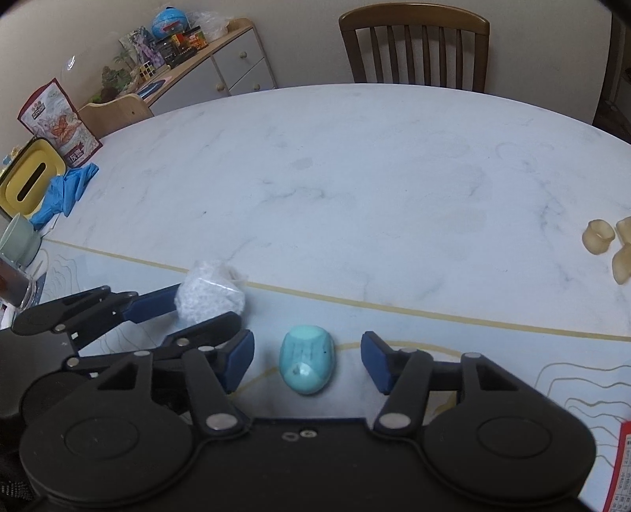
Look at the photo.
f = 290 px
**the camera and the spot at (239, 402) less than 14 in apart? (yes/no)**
yes

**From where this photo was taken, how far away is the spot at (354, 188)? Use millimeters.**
240 mm or so.

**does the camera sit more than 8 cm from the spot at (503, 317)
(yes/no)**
yes

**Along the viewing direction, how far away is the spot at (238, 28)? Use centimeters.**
Close to 75.8 cm.

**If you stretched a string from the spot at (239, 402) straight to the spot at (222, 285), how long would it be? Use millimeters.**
Around 77 mm.

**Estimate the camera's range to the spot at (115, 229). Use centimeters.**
The spot at (115, 229) sits about 31.0 cm away.

